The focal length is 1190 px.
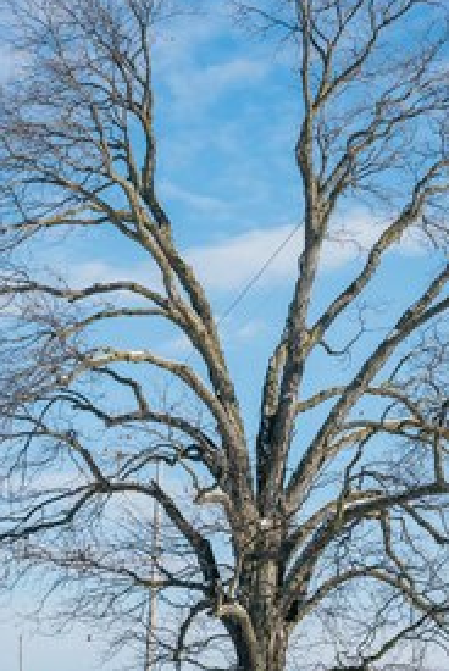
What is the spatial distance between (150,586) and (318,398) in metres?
3.17

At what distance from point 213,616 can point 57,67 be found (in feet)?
22.0

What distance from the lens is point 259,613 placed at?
14.4 meters

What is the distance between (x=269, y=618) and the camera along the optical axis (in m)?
14.4

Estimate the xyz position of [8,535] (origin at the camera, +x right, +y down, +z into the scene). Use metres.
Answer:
(-2.47, 2.29, 14.00)

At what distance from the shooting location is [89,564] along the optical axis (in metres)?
13.3

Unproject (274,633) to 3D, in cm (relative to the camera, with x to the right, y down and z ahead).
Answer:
(60, 353, 1435)

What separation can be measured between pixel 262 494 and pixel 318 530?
0.88 m

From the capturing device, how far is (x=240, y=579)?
13870mm

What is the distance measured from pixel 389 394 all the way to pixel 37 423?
4061 mm

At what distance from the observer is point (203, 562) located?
14.0 meters

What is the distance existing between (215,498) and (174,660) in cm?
204

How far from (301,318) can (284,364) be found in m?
0.63

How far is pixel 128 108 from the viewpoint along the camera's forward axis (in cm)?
1536

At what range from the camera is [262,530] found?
1384 centimetres

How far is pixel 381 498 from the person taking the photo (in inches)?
546

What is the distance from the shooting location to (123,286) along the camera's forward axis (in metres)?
14.8

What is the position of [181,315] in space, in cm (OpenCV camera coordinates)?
(-53, -25, 1510)
